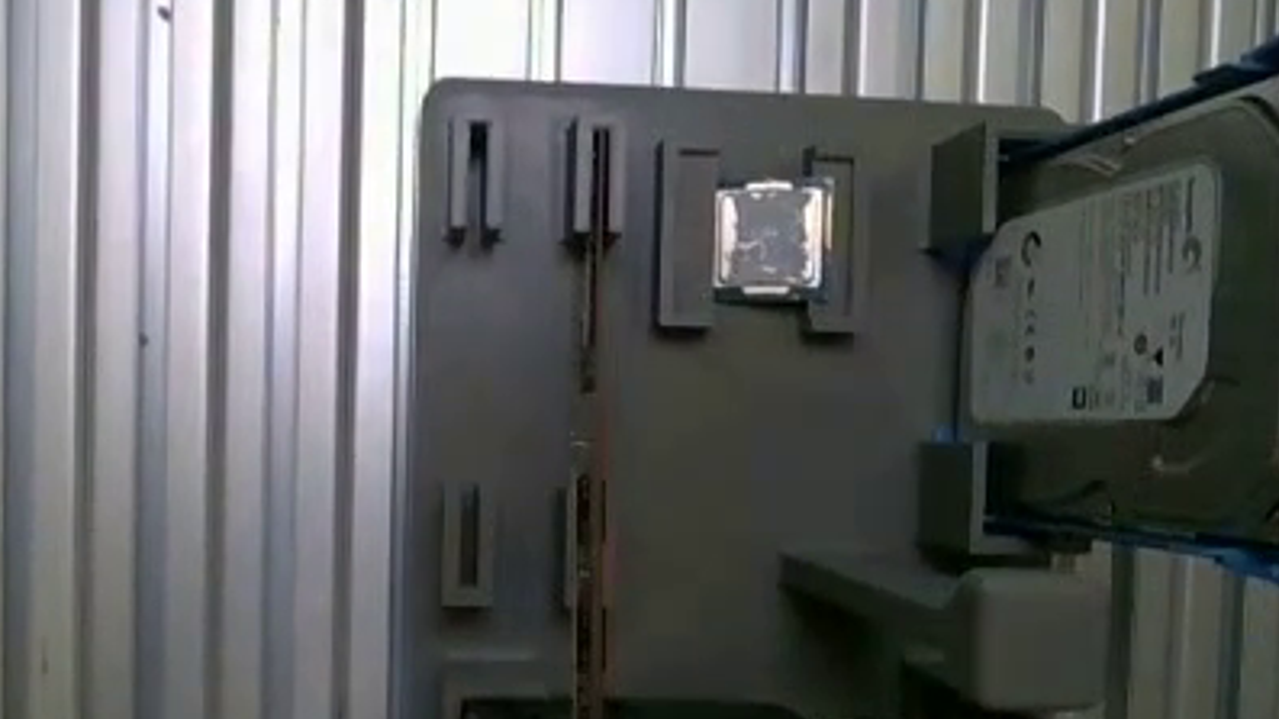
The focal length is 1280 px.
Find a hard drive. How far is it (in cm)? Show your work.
Position in the image: (1171, 317)
Endpoints: (1160, 533), (1187, 114)
Span in pixels = sqrt((1187 - 1160)^2 + (533 - 114)^2) = 420 px
Actual span: about 9.6 cm
Depth = focal length * actual span / span in pixels = 1280 * 9.6 / 420 = 29.3 cm
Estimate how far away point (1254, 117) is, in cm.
26.9
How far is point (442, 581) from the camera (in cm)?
37.8
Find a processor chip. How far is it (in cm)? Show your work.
Position in the image: (774, 220)
Endpoints: (771, 182), (771, 301)
Span in pixels = 301 - 182 = 119 px
Actual span: about 3.6 cm
Depth = focal length * actual span / span in pixels = 1280 * 3.6 / 119 = 38.7 cm
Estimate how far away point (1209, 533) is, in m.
0.282
